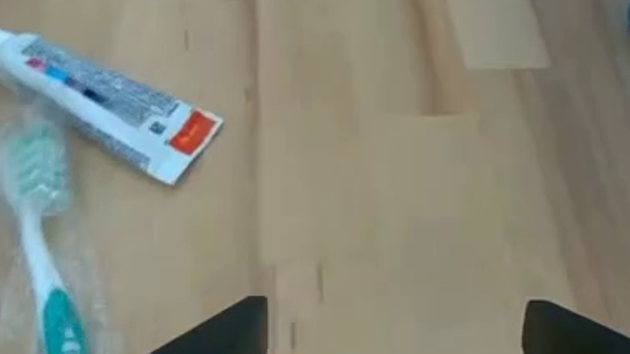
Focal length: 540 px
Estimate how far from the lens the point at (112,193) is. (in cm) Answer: 20.8 cm
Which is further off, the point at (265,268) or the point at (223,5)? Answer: the point at (223,5)
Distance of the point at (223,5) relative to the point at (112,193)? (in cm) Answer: 10.8 cm
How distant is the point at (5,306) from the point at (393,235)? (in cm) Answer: 13.4 cm
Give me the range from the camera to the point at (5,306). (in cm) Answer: 18.4 cm
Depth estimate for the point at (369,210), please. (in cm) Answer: 20.6 cm
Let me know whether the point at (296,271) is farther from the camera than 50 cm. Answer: no
